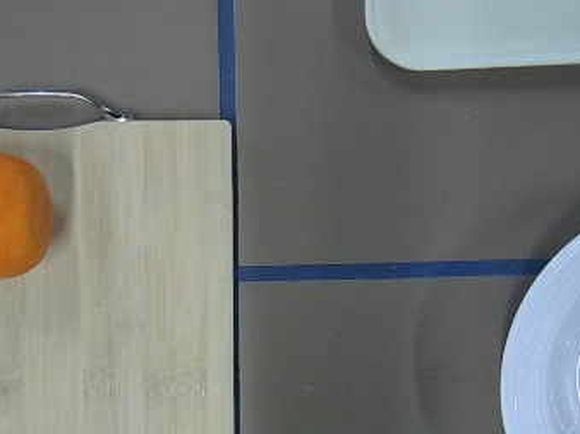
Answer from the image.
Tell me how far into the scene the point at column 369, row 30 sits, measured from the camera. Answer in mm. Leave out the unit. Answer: 497
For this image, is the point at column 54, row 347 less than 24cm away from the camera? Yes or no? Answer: No.
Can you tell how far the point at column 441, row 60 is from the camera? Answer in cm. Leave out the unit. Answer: 50.5
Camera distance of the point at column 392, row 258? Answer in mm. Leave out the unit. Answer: 509
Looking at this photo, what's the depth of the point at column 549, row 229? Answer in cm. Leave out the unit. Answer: 51.9
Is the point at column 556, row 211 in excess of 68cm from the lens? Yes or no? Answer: No.
